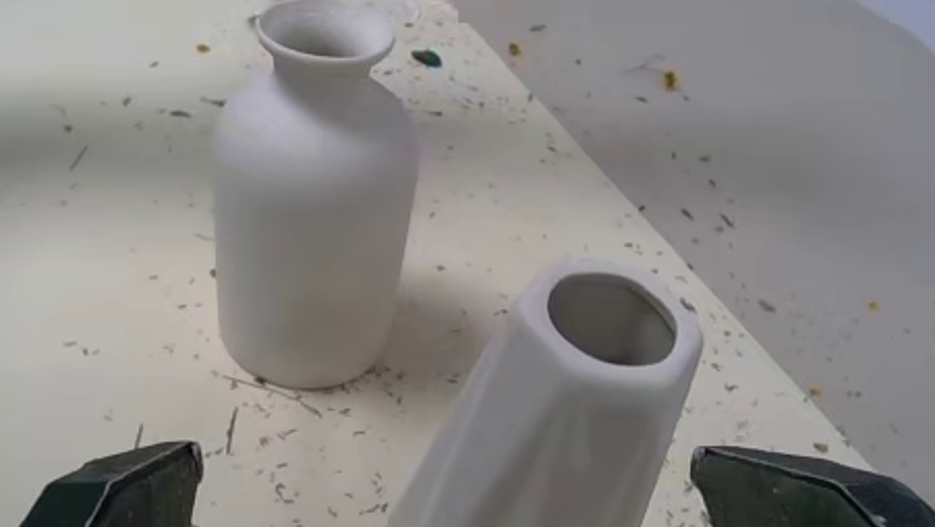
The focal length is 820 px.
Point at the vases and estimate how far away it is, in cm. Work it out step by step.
Location: (527, 490)
Edge pixels: (436, 439), (641, 523)
Span in the image = √((641 − 436)² + (523 − 439)²) = 222 px
Real span ≈ 5.6 cm
Depth = focal length × real span / span in the image = 820 × 5.6 / 222 = 20.7 cm
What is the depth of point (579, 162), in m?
0.490
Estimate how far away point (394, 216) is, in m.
0.291
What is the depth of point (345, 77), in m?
0.256
